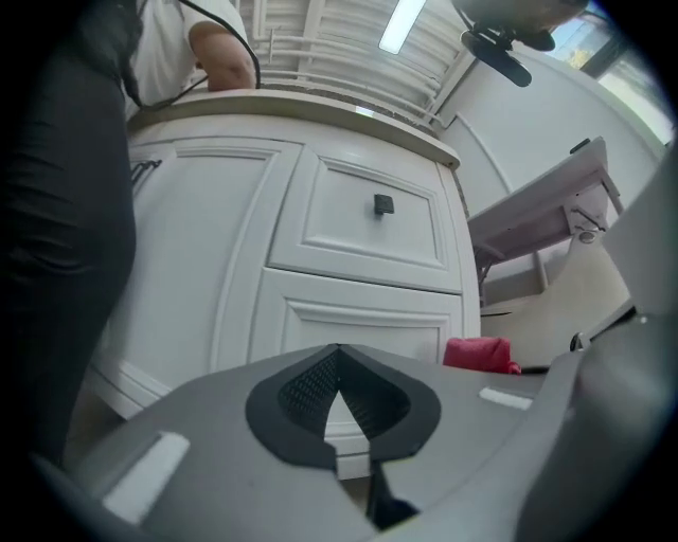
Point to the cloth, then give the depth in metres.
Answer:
(479, 355), 0.126 metres

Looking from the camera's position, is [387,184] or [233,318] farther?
[387,184]

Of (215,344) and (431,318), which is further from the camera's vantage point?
(431,318)

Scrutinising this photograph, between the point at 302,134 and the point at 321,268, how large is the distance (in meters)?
0.255

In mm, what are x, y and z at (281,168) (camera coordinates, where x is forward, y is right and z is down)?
(208, -87, -150)

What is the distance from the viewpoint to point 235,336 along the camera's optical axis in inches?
5.69

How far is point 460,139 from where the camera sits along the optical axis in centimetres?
111.6

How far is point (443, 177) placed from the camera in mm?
294

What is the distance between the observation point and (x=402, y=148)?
29.0 cm

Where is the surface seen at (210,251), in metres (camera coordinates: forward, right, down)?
(0.163, -0.156, -0.022)

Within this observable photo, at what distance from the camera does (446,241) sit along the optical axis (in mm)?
240

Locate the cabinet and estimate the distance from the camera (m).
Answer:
[350,217], 0.214 m

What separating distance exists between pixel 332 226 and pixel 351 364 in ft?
0.537

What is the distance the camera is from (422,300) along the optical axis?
200mm

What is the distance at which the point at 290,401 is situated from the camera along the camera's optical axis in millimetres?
60

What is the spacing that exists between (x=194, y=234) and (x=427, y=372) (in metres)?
0.268

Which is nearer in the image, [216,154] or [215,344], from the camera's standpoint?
[215,344]

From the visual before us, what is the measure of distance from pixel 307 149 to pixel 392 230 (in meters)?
0.192

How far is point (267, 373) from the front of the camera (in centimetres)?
6.6
